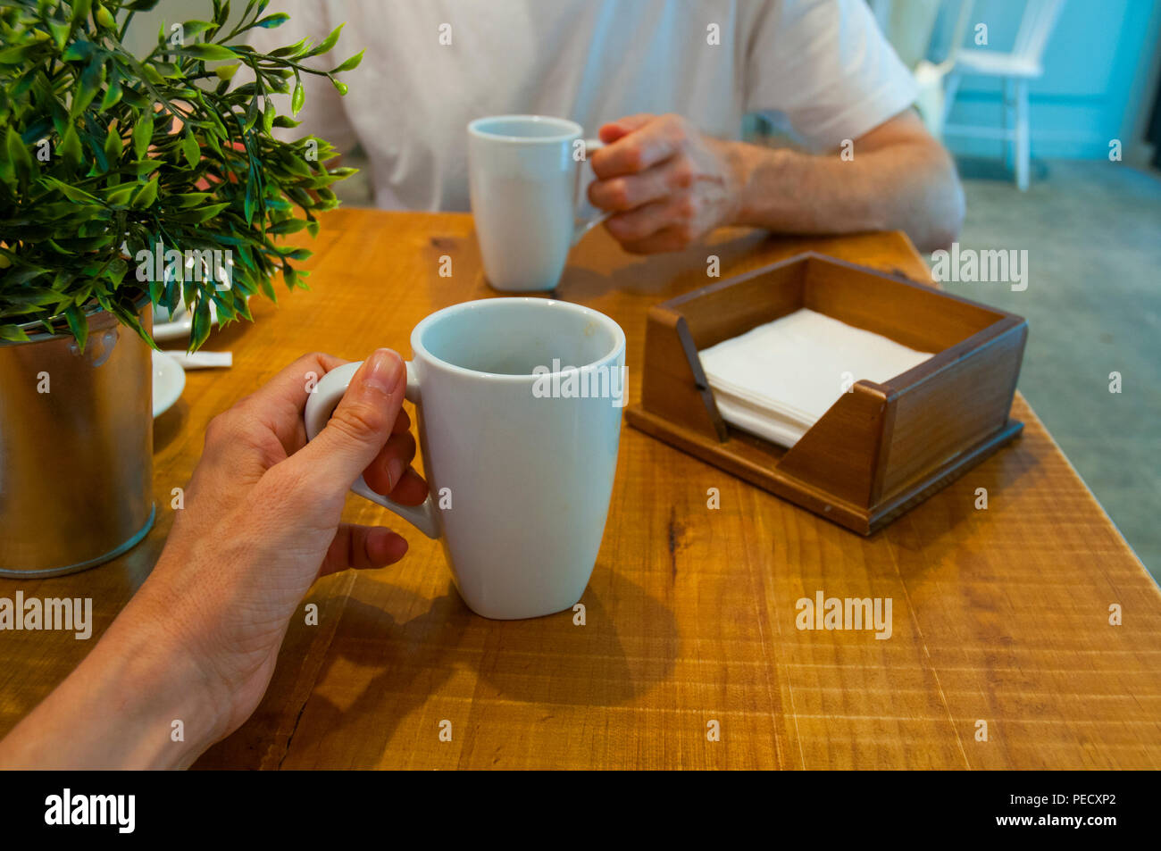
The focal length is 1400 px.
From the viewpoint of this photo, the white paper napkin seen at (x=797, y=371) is 30 inches away.
